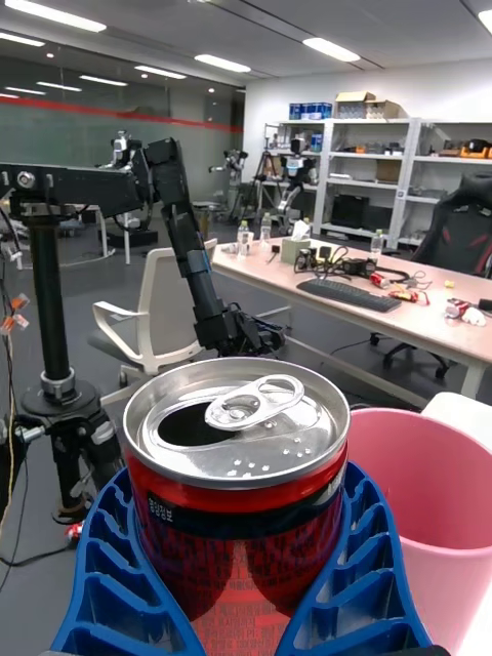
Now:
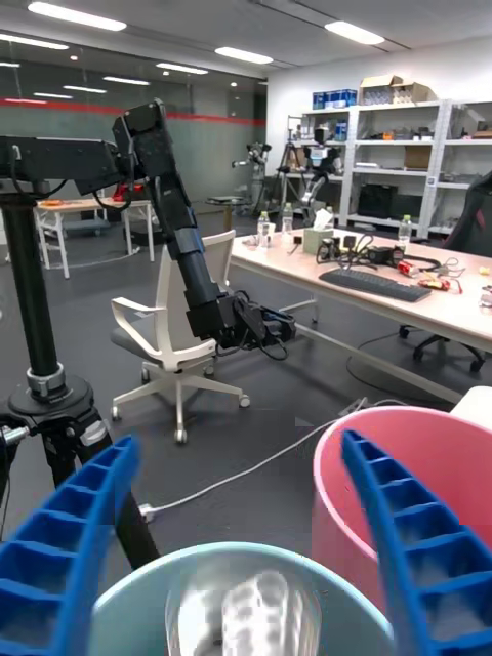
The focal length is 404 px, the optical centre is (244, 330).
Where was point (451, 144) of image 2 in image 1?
[420, 160]
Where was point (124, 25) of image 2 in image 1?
[104, 26]
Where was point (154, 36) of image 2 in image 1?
[133, 39]
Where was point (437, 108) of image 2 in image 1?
[407, 125]
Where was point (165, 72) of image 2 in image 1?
[143, 74]
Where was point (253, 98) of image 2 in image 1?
[231, 105]
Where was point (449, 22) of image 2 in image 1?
[419, 45]
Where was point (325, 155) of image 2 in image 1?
[301, 165]
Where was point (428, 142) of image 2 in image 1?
[399, 157]
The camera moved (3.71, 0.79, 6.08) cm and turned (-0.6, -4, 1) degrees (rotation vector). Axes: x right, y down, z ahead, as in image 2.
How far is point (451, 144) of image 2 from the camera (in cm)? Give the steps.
In image 1: (420, 160)
Lens distortion: small
Without the rotation = (420, 160) rotated by (0.6, 4, -1) degrees = (452, 146)
Disparity in y = 146 - 144 = 2 px, too small to triangulate
Depth by eye: about 595.1 cm
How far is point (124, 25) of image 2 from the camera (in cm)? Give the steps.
In image 1: (104, 26)
Lens distortion: small
Without the rotation = (104, 26) rotated by (0.6, 4, -1) degrees = (129, 28)
Disparity in x = 129 - 124 = 5 px, too small to triangulate
Depth by eye: about 536.0 cm
